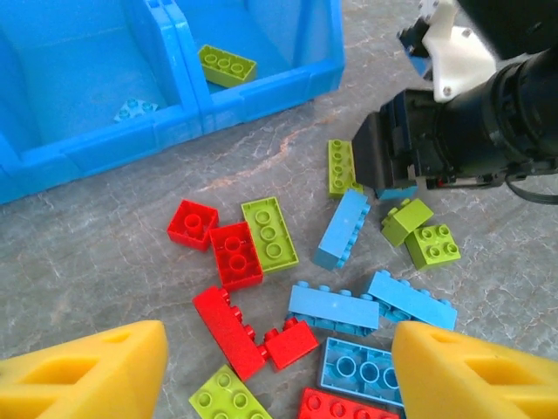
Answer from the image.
Is the yellow-green brick located at [227, 65] more in the foreground than the surface at [83, 290]? Answer: No
Of the two, the surface at [510, 202] and the surface at [368, 138], which is closest to the camera? Answer: The surface at [368, 138]
Is the surface at [401, 50] further back in the scene than the surface at [265, 217]? Answer: Yes
Find out if the surface at [240, 273] is farther than 5 inches from the camera Answer: Yes
What is the distance between the camera and the surface at [453, 31], in inches? Answer: 9.7 inches
distance from the surface at [453, 31] to the surface at [240, 273], in inches? Answer: 9.3 inches
